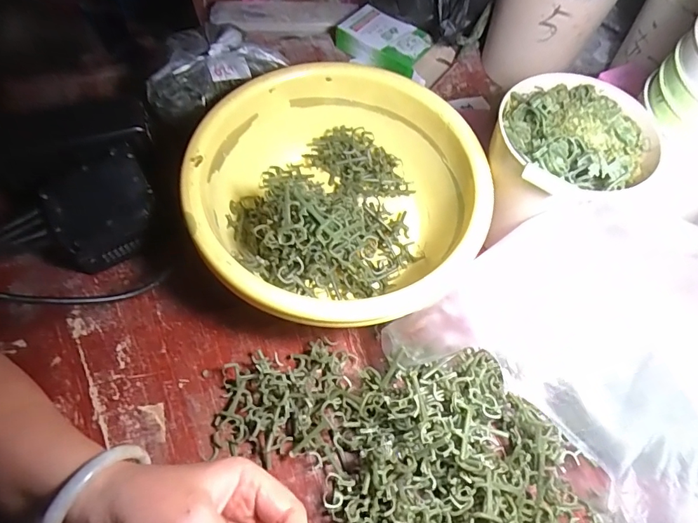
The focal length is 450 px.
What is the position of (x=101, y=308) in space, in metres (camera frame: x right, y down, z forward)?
(-0.203, 0.038, 0.367)

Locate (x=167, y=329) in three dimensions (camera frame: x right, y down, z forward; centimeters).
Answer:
(-14.7, 5.6, 36.4)

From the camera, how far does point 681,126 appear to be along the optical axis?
0.321m

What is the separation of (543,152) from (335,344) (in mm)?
210

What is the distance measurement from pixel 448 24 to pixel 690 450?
42.5 cm

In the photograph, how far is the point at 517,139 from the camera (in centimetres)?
32.3

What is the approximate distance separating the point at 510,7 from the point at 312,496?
0.473m

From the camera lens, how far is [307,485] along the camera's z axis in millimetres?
317

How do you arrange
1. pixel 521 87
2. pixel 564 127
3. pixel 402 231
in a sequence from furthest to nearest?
pixel 402 231 → pixel 521 87 → pixel 564 127

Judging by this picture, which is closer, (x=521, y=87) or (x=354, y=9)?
(x=521, y=87)

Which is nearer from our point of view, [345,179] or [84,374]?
[84,374]

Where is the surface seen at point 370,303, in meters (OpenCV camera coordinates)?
(0.014, 0.028, 0.297)

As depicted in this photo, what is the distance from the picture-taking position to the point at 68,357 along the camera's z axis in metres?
0.350

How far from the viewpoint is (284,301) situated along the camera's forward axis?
0.957ft

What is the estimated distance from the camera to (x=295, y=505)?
26.4cm

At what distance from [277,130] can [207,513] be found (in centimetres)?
30.8

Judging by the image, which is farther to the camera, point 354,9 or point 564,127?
point 354,9

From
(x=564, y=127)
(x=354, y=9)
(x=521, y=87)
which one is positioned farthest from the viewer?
(x=354, y=9)

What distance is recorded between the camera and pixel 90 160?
1.234ft

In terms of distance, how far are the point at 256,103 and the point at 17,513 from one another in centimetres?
32.3

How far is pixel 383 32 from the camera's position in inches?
19.79

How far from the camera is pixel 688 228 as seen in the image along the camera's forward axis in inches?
10.74

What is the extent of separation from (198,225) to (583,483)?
1.081 feet
